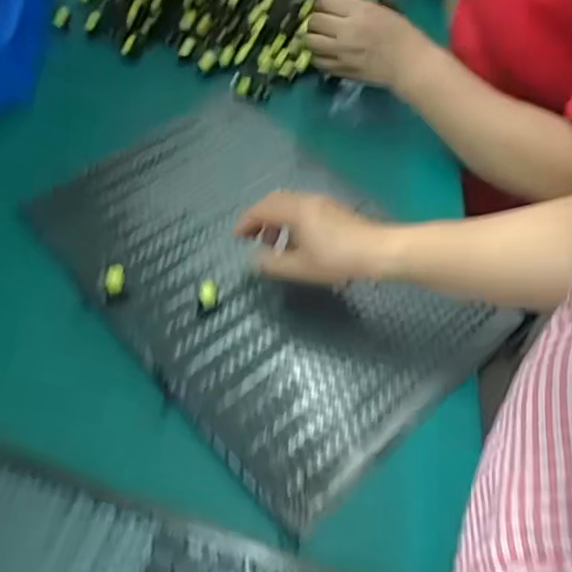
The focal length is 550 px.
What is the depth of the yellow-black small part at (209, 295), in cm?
49.0
